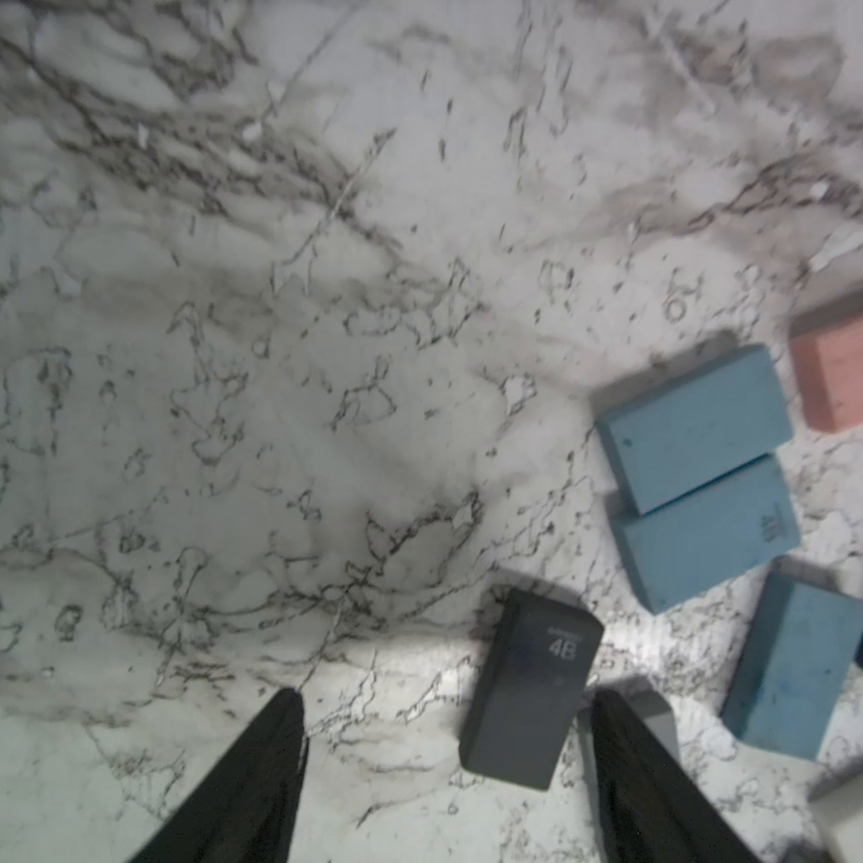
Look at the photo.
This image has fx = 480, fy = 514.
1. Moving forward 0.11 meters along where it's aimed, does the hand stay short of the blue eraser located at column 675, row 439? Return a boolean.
False
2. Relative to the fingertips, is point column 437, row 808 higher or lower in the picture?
Lower
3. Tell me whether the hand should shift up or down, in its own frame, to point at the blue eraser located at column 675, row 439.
Up
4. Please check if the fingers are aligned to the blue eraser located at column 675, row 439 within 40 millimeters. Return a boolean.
False
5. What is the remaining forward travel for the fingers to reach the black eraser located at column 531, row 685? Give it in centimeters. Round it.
Roughly 2 centimeters
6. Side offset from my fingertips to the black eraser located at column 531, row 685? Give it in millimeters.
Right 23 millimeters
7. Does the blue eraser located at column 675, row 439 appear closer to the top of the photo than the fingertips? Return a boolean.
True
